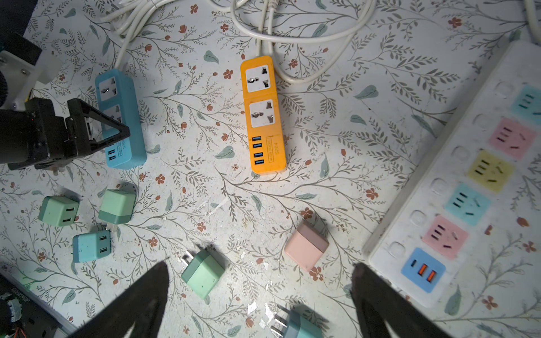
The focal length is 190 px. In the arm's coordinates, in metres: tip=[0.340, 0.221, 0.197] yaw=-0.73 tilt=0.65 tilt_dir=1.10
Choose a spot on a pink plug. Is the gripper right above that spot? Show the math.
Pink plug: pixel (306, 247)
Spot straight below the gripper: (283, 223)
Offset right in the picture ≈ 0.030 m
Offset up in the picture ≈ -0.024 m
Picture right, in the arm's axes = (cos(yaw), sin(yaw)) = (cos(-0.73), sin(-0.73)) = (0.745, -0.667)
Picture up, in the arm's axes = (-sin(yaw), cos(yaw)) = (0.667, 0.745)
Move = offset right * picture right + offset up * picture up = 0.030 * (0.745, -0.667) + (-0.024) * (0.667, 0.745) = (0.006, -0.038) m
Goal = tip + move = (0.340, 0.221) + (0.006, -0.038) = (0.346, 0.183) m
Distance to move = sqrt(0.006^2 + (-0.038)^2) = 0.038 m
Lined up (within 0.02 m)? 0.038 >= 0.02, so no
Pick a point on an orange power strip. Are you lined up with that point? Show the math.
Orange power strip: pixel (263, 117)
Spot straight below the gripper: (283, 223)
Offset right in the picture ≈ -0.021 m
Offset up in the picture ≈ 0.138 m
Picture right, in the arm's axes = (cos(yaw), sin(yaw)) = (cos(-0.73), sin(-0.73)) = (0.745, -0.667)
Picture up, in the arm's axes = (-sin(yaw), cos(yaw)) = (0.667, 0.745)
Move = offset right * picture right + offset up * picture up = -0.021 * (0.745, -0.667) + 0.138 * (0.667, 0.745) = (0.076, 0.117) m
Goal = tip + move = (0.340, 0.221) + (0.076, 0.117) = (0.416, 0.338) m
Distance to move = sqrt(0.076^2 + 0.117^2) = 0.140 m
Lined up (within 0.02 m)? 0.140 >= 0.02, so no
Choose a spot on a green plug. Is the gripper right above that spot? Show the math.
Green plug: pixel (201, 276)
Spot straight below the gripper: (283, 223)
Offset right in the picture ≈ -0.112 m
Offset up in the picture ≈ -0.067 m
Picture right, in the arm's axes = (cos(yaw), sin(yaw)) = (cos(-0.73), sin(-0.73)) = (0.745, -0.667)
Picture up, in the arm's axes = (-sin(yaw), cos(yaw)) = (0.667, 0.745)
Move = offset right * picture right + offset up * picture up = -0.112 * (0.745, -0.667) + (-0.067) * (0.667, 0.745) = (-0.128, 0.025) m
Goal = tip + move = (0.340, 0.221) + (-0.128, 0.025) = (0.212, 0.246) m
Distance to move = sqrt((-0.128)^2 + 0.025^2) = 0.130 m
Lined up (within 0.02 m)? 0.130 >= 0.02, so no
